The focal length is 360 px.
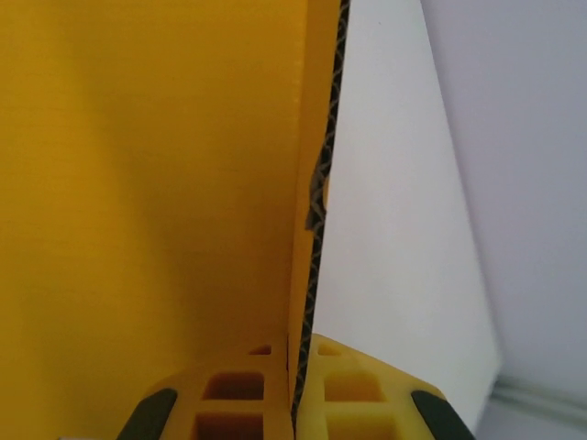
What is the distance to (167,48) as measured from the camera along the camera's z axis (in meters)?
0.082

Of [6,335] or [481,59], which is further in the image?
[481,59]

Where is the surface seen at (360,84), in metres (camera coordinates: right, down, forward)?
(0.059, -0.122, 0.323)

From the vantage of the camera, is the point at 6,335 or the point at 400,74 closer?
the point at 6,335

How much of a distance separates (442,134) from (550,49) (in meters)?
0.131

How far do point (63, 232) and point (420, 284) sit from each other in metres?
0.368

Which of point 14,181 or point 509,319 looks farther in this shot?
point 509,319

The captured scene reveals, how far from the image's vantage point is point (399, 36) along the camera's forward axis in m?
0.374

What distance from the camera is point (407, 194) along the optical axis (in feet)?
1.237

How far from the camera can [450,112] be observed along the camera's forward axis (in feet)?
1.499

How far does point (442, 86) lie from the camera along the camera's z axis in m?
0.450

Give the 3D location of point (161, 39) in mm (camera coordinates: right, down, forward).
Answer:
(-31, -41, 82)

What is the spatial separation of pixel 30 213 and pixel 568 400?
26.14 inches

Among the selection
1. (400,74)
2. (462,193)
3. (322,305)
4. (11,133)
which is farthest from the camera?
(462,193)

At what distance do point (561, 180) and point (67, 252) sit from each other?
0.479m

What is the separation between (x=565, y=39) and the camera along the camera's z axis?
0.349 m

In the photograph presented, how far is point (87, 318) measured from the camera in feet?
0.291

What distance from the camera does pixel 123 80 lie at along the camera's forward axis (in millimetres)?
83

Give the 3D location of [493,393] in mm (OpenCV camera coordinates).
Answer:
(311, 273, 555)

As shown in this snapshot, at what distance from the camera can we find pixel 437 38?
430 millimetres

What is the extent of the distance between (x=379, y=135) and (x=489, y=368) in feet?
1.410

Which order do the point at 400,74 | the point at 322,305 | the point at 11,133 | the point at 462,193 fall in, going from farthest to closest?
the point at 462,193 → the point at 400,74 → the point at 322,305 → the point at 11,133

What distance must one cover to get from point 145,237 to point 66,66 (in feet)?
0.145
